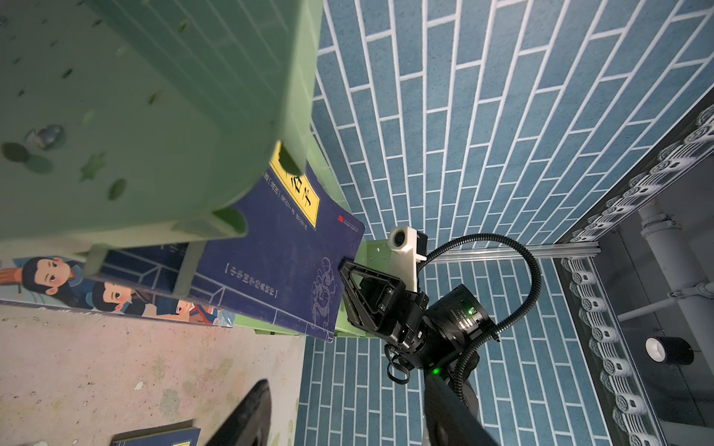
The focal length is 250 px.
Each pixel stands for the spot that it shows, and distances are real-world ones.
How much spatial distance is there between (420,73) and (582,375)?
0.841 metres

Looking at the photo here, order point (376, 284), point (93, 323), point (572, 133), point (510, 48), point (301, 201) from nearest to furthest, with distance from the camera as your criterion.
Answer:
point (301, 201)
point (376, 284)
point (93, 323)
point (510, 48)
point (572, 133)

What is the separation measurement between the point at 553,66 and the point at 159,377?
2.375 feet

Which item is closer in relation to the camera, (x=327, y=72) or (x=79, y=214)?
(x=79, y=214)

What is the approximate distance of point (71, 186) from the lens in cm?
7.2

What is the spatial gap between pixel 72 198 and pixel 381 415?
2.918ft

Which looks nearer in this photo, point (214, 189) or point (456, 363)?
point (214, 189)

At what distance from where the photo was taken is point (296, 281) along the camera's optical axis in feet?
0.604

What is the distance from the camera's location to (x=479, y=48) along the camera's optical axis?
1.146 feet

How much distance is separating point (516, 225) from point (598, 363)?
16.03 inches

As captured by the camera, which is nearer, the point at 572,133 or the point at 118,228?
the point at 118,228

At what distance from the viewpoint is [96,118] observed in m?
0.081

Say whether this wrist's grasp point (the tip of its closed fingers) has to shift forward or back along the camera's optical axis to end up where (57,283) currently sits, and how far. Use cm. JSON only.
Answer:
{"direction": "forward", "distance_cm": 7.5}

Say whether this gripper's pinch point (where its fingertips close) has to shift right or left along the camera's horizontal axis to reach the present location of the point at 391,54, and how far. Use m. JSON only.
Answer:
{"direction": "right", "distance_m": 0.065}

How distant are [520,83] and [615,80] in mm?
129

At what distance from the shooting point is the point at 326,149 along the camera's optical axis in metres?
0.529

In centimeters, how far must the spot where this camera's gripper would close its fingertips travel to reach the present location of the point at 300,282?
10.3

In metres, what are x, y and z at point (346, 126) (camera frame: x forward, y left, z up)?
(0.477, 0.003, 0.208)

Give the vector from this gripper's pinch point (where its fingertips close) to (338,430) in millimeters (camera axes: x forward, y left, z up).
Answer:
(700, 24, -500)

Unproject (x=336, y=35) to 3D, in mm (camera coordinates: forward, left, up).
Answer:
(348, 15, 271)

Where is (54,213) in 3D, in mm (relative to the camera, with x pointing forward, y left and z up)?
(70, 82, 8)

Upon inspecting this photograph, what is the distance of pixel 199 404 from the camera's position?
17.60 inches

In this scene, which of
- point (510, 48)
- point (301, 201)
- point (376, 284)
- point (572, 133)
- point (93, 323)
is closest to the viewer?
point (301, 201)

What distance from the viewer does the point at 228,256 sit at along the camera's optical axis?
0.404ft

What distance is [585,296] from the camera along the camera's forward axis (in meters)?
0.754

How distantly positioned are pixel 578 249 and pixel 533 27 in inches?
28.81

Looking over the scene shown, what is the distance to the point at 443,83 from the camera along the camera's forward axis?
394mm
